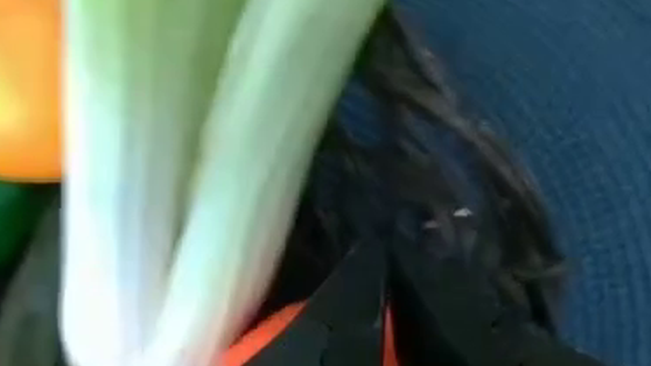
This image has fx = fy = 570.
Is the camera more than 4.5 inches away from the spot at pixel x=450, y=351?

no

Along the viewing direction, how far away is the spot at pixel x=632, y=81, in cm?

It's about 17.9 centimeters away.

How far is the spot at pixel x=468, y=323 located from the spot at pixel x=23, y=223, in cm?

Straight line: 16.0 centimeters.

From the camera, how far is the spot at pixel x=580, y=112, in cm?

Its depth is about 18.2 centimeters.

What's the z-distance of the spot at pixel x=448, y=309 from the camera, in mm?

That's 75 millimeters.

